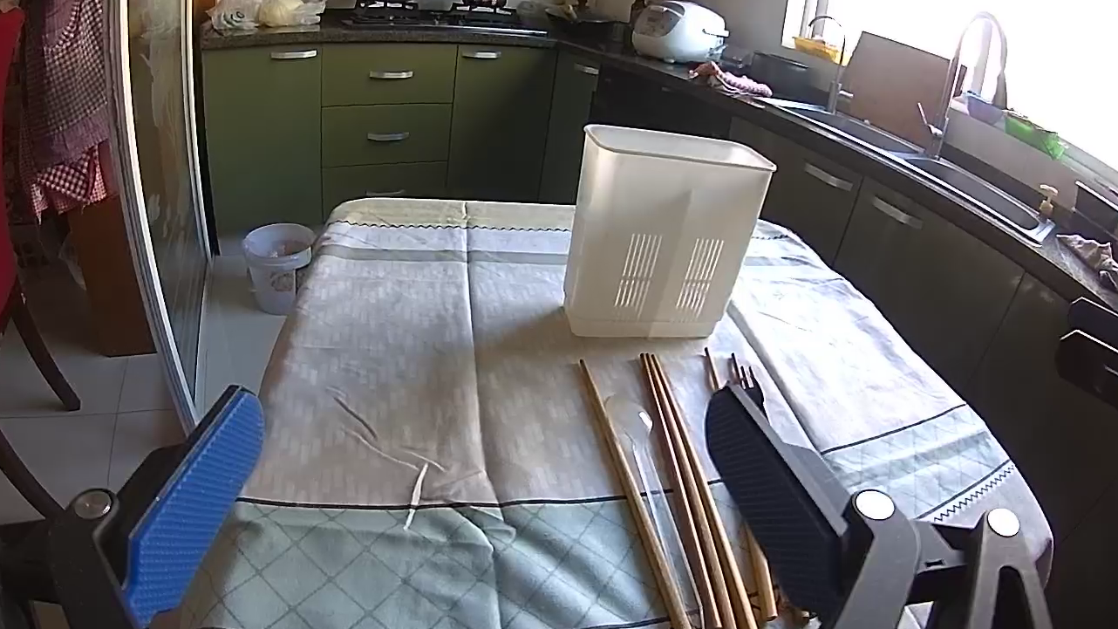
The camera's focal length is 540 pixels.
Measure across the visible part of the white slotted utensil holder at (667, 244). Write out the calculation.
True span ≈ 16.6 cm
Opposite edges: (653, 337), (681, 134)
Span in pixels = √((681 − 653)² + (337 − 134)²) = 205 px
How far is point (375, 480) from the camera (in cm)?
28.0
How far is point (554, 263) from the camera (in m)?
0.528
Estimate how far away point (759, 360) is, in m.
0.406
